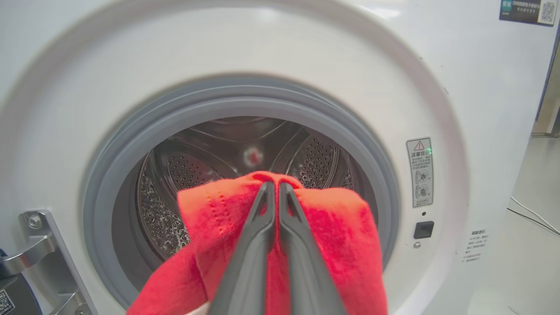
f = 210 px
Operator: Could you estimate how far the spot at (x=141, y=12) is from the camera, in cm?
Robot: Around 13.8 centimeters.
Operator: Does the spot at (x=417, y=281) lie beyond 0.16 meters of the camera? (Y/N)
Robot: Y
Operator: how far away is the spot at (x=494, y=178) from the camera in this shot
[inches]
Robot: Its depth is about 8.3 inches.
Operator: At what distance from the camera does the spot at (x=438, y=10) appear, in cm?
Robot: 14.9 centimeters or so.
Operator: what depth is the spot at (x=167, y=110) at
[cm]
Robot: Around 17.1 centimeters.
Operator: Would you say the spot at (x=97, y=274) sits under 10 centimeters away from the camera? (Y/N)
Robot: N
